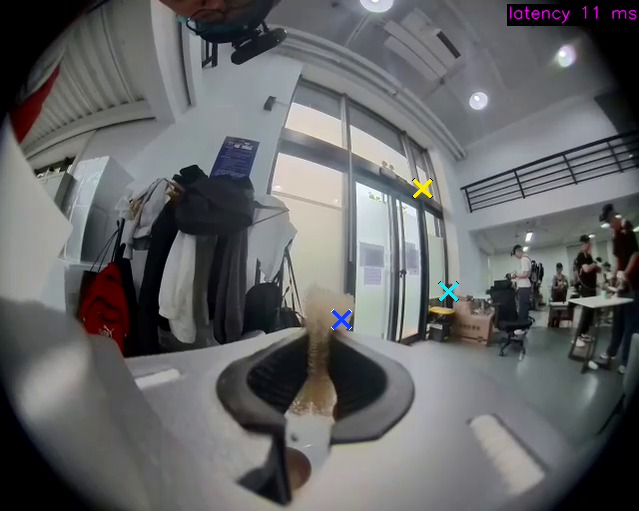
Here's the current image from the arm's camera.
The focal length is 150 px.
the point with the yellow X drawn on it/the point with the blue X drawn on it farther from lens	point with the yellow X drawn on it
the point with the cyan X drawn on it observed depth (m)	2.6
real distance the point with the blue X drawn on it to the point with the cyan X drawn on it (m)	3.8
